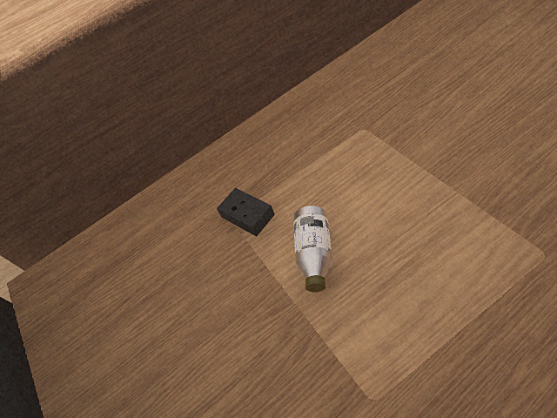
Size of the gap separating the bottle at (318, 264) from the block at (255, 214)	54 millimetres
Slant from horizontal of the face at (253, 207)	0 deg
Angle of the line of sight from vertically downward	39 deg
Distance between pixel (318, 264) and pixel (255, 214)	164 millimetres
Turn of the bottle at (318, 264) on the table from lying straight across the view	89 deg
